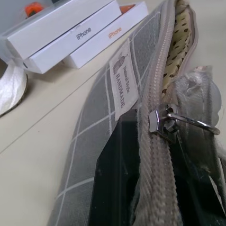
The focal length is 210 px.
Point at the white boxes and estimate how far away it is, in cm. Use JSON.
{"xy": [73, 31], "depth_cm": 30.4}
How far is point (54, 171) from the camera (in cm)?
16.5
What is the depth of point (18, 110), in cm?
29.0
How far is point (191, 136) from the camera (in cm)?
6.4
